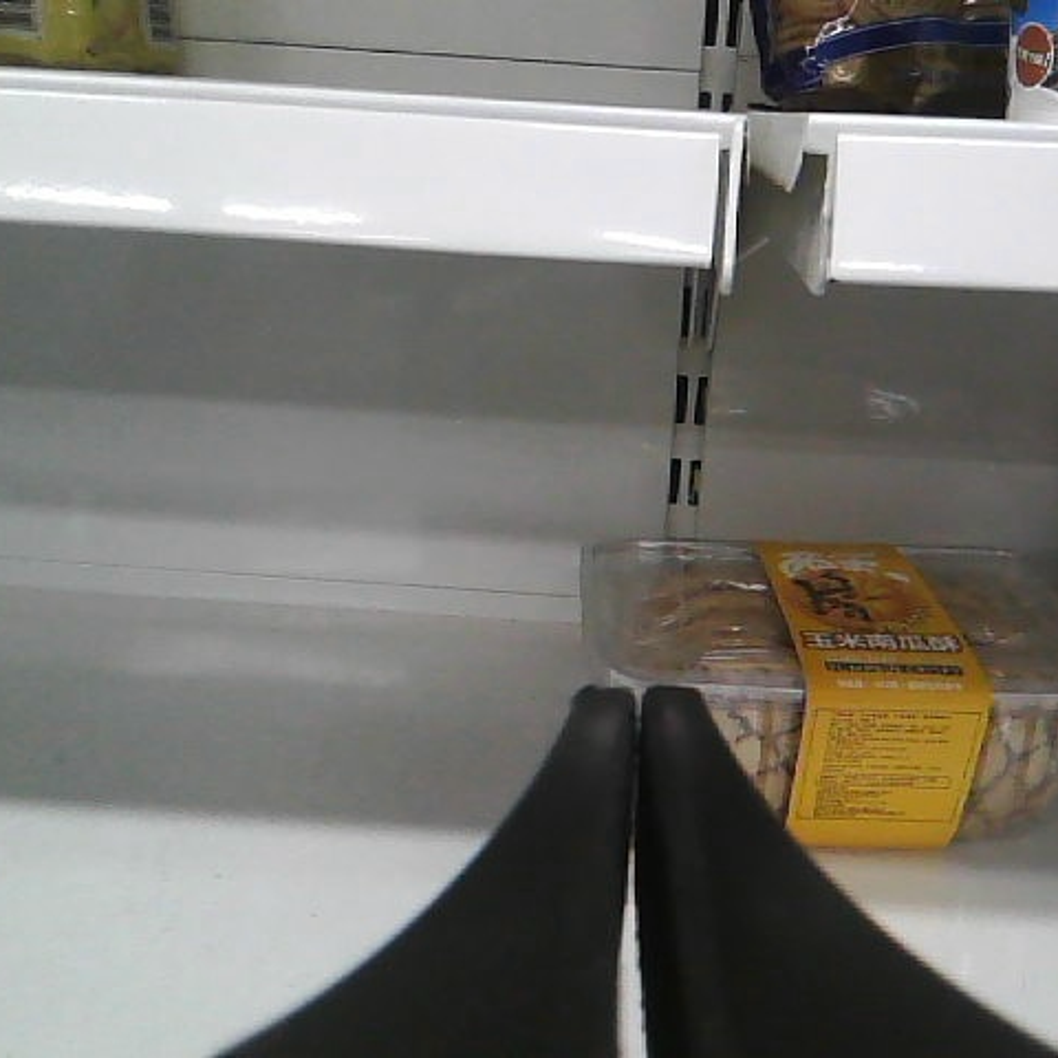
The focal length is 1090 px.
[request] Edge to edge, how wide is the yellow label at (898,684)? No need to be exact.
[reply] 7 centimeters.
